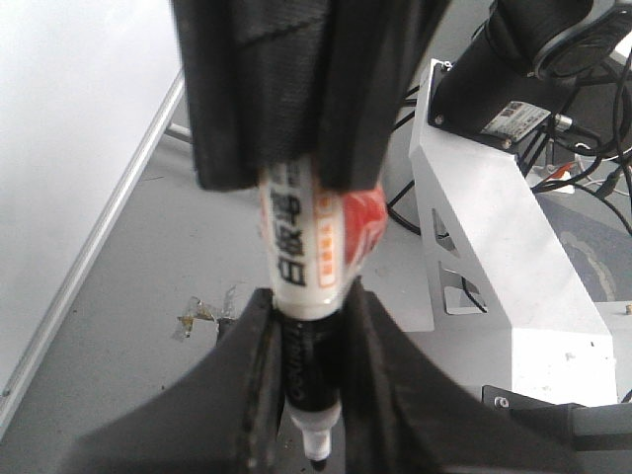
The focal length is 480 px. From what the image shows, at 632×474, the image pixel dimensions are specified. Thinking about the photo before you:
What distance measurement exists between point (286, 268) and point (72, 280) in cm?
32.6

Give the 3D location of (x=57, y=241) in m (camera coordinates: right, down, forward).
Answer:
(-0.186, 0.019, 0.351)

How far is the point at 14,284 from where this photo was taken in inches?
12.73

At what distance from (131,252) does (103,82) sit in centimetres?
72.1

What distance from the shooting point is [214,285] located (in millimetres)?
1041

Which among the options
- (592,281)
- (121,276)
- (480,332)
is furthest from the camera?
(592,281)

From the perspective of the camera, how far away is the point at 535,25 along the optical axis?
358 millimetres

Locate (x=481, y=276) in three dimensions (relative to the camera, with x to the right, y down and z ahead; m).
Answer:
(0.159, 0.060, 0.470)

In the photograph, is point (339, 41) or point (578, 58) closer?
point (339, 41)

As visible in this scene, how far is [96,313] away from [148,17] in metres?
0.72

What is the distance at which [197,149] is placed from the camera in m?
0.08

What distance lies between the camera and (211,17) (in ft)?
0.22

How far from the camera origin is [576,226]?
1.47 meters

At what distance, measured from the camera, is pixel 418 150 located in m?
0.44

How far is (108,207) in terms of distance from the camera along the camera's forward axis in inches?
15.41

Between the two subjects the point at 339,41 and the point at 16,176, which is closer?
the point at 339,41

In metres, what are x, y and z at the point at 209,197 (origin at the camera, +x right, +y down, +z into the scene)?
(-0.250, -0.042, 1.130)

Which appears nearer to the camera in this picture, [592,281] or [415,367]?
[415,367]

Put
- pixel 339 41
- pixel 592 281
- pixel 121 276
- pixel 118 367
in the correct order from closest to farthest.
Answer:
1. pixel 339 41
2. pixel 118 367
3. pixel 121 276
4. pixel 592 281

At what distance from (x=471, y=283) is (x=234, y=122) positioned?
488 millimetres

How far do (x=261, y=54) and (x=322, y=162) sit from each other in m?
0.02

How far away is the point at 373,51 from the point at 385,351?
4.9cm

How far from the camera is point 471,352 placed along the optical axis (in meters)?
0.51
